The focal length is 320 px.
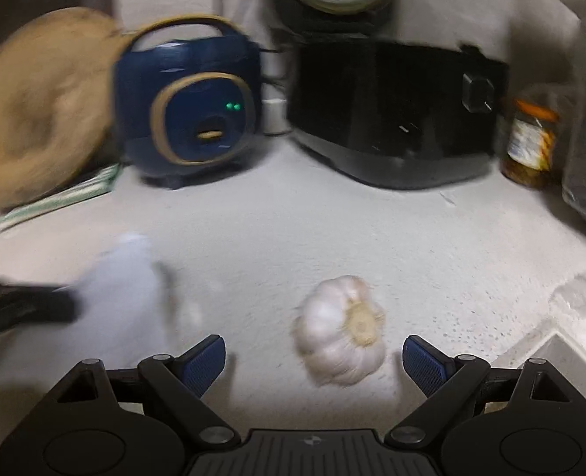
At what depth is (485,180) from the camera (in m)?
0.390

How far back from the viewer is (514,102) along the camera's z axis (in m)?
0.354

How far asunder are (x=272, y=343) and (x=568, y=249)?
31.4 cm

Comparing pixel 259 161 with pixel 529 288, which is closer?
pixel 529 288

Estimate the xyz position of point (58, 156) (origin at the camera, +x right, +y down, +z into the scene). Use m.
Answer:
(-0.388, -0.143, 0.423)

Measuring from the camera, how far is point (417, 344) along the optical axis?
119mm

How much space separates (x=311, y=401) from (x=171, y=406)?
0.116 meters

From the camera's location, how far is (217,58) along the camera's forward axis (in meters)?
0.329

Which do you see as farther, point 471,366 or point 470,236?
point 470,236

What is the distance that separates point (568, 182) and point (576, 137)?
5.4cm

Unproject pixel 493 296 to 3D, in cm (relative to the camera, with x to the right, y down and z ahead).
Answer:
(15.3, 4.2, 21.2)

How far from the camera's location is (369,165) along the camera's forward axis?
0.348m

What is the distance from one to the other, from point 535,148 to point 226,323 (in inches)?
17.13

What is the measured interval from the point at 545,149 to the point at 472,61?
0.176m

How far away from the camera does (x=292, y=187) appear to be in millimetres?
386

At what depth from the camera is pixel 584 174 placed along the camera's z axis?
0.787 feet

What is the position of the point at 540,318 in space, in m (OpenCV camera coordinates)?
(0.184, 0.057, 0.186)

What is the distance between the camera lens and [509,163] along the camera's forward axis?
38.5 centimetres

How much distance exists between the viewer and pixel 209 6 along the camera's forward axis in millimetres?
471

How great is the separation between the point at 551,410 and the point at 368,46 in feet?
1.093

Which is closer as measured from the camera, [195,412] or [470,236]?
[195,412]

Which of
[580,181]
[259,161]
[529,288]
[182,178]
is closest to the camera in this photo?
[529,288]

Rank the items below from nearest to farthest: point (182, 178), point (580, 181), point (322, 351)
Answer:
point (322, 351) < point (580, 181) < point (182, 178)
